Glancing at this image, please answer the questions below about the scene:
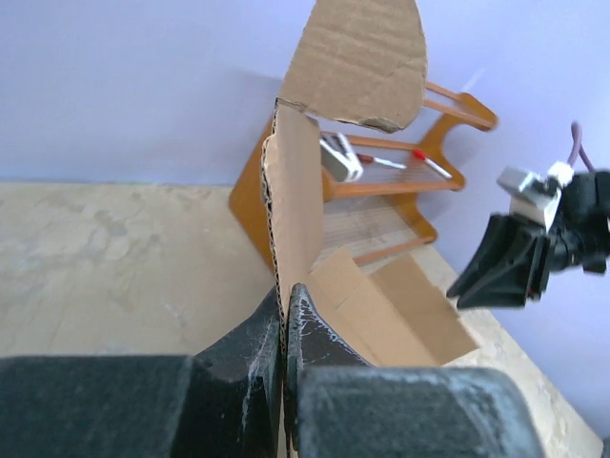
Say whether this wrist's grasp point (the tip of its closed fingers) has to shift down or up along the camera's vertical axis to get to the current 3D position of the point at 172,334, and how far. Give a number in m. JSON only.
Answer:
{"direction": "down", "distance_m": 0.088}

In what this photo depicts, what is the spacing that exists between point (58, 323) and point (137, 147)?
26.5cm

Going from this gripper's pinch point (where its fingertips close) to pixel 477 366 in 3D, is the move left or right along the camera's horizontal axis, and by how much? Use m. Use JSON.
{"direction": "right", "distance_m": 0.023}

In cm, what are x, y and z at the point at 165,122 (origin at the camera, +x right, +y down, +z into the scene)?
(-20.1, -15.2, 51.4)

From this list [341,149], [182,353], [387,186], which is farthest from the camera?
[387,186]

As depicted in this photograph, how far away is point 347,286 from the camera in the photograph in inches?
17.68

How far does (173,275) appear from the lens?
0.464 metres

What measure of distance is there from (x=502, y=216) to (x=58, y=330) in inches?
19.66

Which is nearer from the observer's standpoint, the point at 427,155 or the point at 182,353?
the point at 182,353

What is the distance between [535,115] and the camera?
78.5cm

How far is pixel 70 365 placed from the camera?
32mm

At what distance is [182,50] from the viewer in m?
0.453

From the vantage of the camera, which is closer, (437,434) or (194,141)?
(437,434)

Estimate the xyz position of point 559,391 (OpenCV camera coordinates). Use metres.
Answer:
(0.510, 0.326, 0.749)

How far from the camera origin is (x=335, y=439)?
29 millimetres

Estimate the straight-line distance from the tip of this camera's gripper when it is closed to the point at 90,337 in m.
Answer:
0.308

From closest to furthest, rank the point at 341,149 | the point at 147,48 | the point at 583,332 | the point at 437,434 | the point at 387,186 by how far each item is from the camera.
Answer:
the point at 437,434 → the point at 147,48 → the point at 341,149 → the point at 387,186 → the point at 583,332

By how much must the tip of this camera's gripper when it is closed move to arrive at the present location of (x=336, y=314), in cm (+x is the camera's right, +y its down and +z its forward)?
(4.1, 7.3, 29.5)

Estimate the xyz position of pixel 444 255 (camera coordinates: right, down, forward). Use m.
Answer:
(0.344, 0.059, 0.943)

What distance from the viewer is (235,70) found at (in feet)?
1.680

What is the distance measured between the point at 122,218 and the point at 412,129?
2.043ft

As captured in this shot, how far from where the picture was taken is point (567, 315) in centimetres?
76.7

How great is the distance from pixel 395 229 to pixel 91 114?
0.641 metres

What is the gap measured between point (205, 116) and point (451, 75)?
55.6 centimetres

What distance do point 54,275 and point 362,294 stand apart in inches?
13.40

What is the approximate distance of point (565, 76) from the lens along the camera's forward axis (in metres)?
0.743

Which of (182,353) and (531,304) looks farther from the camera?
(531,304)
